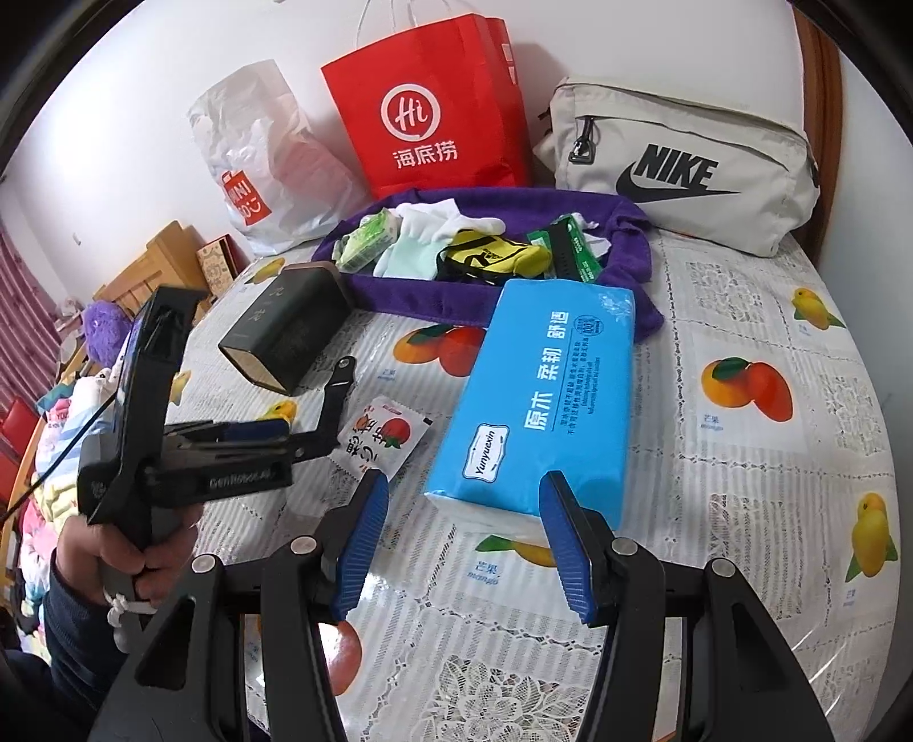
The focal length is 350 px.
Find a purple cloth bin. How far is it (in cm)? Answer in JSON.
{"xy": [423, 303], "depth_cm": 30.0}
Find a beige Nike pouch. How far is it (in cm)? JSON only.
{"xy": [685, 166], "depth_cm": 26.2}
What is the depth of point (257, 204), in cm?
41.3
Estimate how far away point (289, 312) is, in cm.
27.5
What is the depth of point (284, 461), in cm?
16.4
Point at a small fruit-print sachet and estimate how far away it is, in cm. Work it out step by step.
Pixel: (383, 443)
Opposite edges: (352, 475), (403, 405)
Apparent size = √((403 - 352)² + (475 - 405)²) = 87 px
Actual size ≈ 6.4 cm
Distance from the camera = focal length × actual size / apparent size = 350 × 6.4 / 87 = 25.7 cm
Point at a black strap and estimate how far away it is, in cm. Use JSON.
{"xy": [565, 255], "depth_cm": 30.2}
